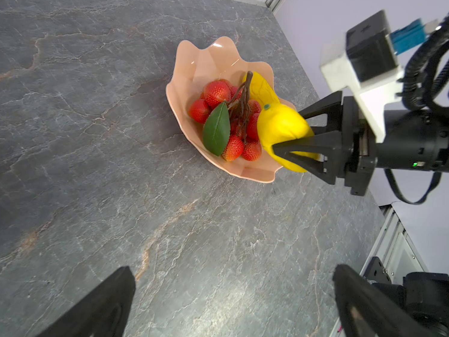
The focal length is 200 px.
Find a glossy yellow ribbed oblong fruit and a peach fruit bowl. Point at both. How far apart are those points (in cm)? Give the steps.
Glossy yellow ribbed oblong fruit: pixel (282, 125), depth ≈ 22.1 cm
Peach fruit bowl: pixel (208, 64), depth ≈ 35.9 cm
Offset across the image ≈ 15.7 cm
Depth offset = 35.9 - 22.1 = 13.8 cm
Straight-line distance = sqrt(offset across the image^2 + depth offset^2) = sqrt(15.7^2 + 13.8^2) = 20.9 cm
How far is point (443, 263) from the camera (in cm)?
57.8
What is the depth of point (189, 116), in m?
0.311
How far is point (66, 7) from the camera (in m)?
0.300
